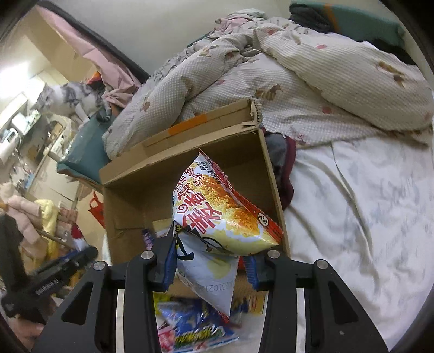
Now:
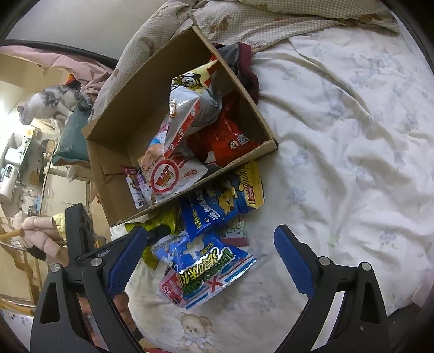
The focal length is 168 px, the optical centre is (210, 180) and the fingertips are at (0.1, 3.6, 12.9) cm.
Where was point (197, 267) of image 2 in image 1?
[193, 334]
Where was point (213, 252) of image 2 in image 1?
[210, 327]
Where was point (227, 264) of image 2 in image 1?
[216, 337]
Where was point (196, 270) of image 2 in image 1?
[192, 336]
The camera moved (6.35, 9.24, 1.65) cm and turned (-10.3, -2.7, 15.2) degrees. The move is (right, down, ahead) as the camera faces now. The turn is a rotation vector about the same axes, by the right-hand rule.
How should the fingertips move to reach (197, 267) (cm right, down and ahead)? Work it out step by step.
In image 1: (193, 334)
Lens distortion: too large to triangulate
Depth ≈ 18.0 cm
Right of the camera ≈ -1.6 cm
Down from the camera ≈ 10.4 cm
From the fingertips = (right, down, depth) - fingertips = (-1.6, 10.4, 18.0) - (0.1, 3.6, 12.9) = (-1.7, 6.8, 5.1) cm
Between the fingers? no
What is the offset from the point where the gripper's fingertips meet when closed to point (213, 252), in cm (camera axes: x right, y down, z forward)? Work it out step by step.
In image 1: (210, 327)
Lens distortion: too large to triangulate
Depth ≈ 18.6 cm
Right of the camera ≈ 0.4 cm
Down from the camera ≈ 8.5 cm
From the fingertips = (right, down, depth) - fingertips = (0.4, 8.5, 18.6) - (0.1, 3.6, 12.9) = (0.3, 4.9, 5.7) cm
Between the fingers? no
